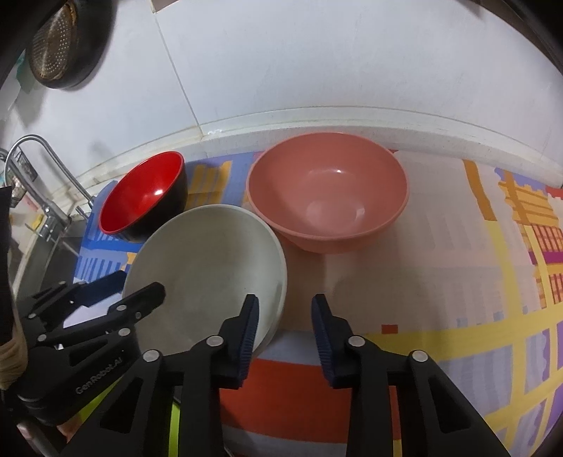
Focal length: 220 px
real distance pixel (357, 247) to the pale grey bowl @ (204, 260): 12cm.
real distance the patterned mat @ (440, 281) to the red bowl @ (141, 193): 34cm.
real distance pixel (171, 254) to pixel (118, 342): 10cm.
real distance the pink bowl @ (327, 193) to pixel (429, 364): 17cm.
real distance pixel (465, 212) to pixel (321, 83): 21cm.
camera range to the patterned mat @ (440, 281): 15cm.
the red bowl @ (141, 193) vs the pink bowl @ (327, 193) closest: The pink bowl.
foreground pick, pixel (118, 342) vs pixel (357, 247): Pixel (118, 342).
